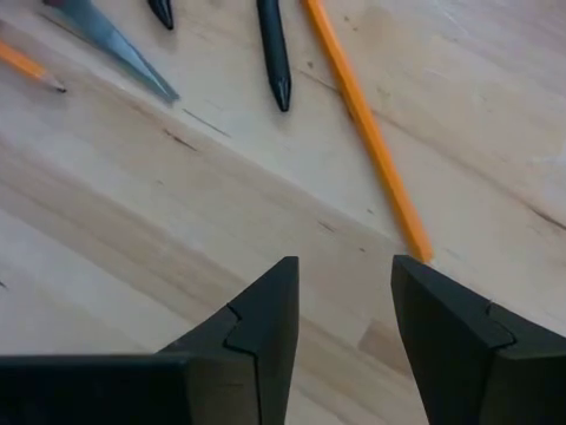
Query: Going by depth from the camera, is the spot at (376, 334) the nearer one relative to the spot at (105, 155)?
Options: No | Yes
Result: Yes
Query: How far is the spot at (449, 85) from where the picture was taken?
Options: 11.4 cm | 16.1 cm | 8.1 cm
Result: 16.1 cm
Query: What's the camera's distance to the spot at (347, 110)?
Options: 16.6 cm | 9.8 cm | 5.8 cm | 28.0 cm
Result: 16.6 cm
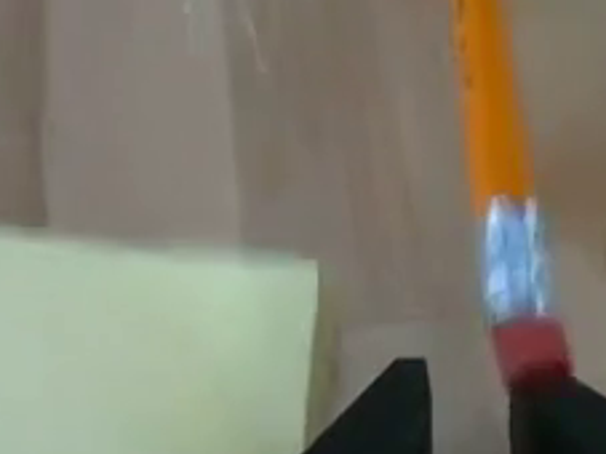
Query: Going by depth from the camera, is the spot at (591, 70) the nearer one relative to the spot at (399, 417)?
Options: Yes | No
Result: No
Query: How far is the spot at (300, 239) from where the picture was taken?
Options: 25.5 cm | 88.8 cm | 13.7 cm | 47.6 cm
Result: 13.7 cm
Query: What's the camera's distance to the spot at (487, 423)?
Options: 19.2 cm | 30.9 cm | 11.9 cm
Result: 11.9 cm
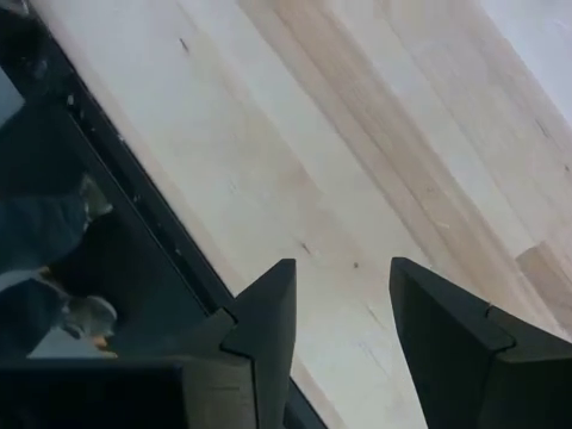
Query: How far is the spot at (241, 181) from where the picture was taken?
Options: 15.7 cm | 31.3 cm | 7.8 cm
Result: 15.7 cm
Query: What's the camera's distance to the spot at (172, 94)?
Options: 15.9 cm | 31.2 cm
Result: 15.9 cm
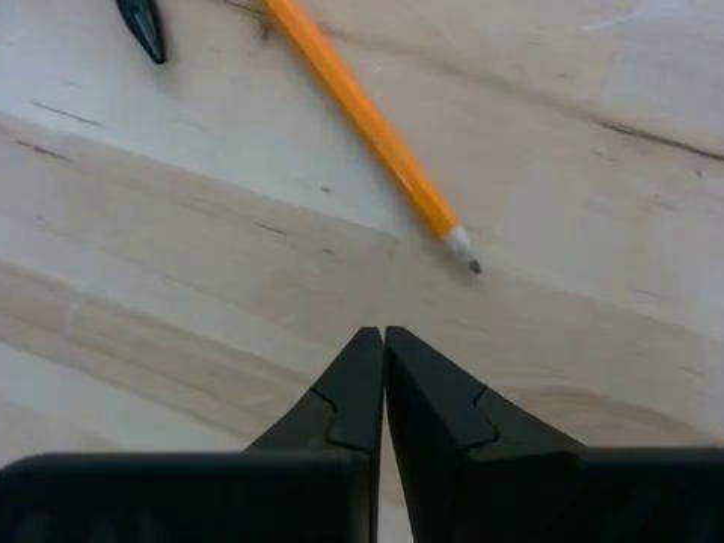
Query: How far is the spot at (641, 484) from where the picture was taken?
Options: 3.5 cm | 7.0 cm
Result: 3.5 cm
Query: What's the camera's distance to the spot at (718, 282)?
Options: 24.7 cm | 11.8 cm
Result: 11.8 cm
